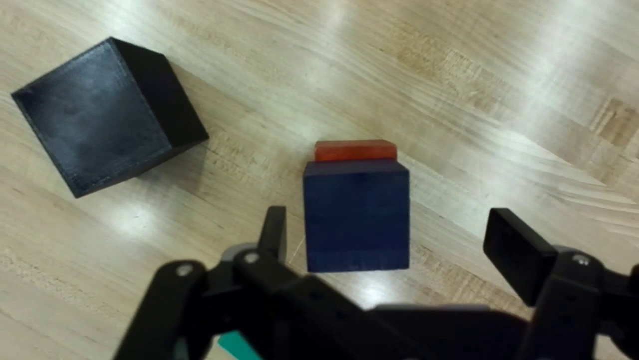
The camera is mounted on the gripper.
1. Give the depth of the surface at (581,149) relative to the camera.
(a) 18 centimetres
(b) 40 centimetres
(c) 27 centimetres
c
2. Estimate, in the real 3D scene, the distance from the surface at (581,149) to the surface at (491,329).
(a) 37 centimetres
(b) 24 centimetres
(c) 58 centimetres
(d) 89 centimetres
b
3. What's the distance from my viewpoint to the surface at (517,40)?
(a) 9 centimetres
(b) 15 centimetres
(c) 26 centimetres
c
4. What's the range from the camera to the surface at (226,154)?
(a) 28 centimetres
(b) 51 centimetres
a
